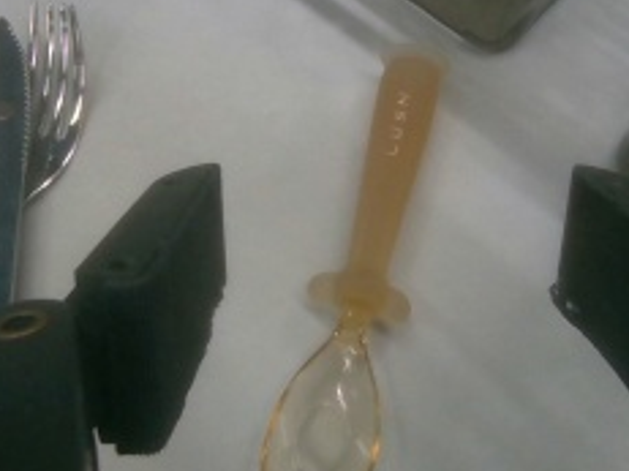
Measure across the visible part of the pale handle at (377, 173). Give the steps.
True span ≈ 7.6 cm
Edges: (357, 312), (395, 56)
Span in pixels = √((395 - 357)² + (312 - 56)²) = 259 px
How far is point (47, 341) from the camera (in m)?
0.062
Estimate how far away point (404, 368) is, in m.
0.156
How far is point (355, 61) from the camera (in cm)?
19.6
